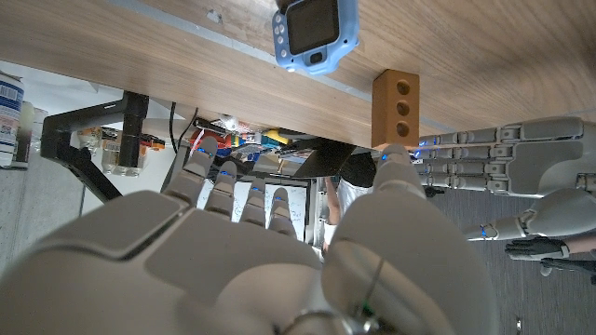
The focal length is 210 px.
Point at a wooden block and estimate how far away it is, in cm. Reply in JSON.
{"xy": [396, 105], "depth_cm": 29.1}
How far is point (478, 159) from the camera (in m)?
0.302
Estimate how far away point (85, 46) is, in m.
0.286
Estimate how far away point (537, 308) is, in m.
1.161
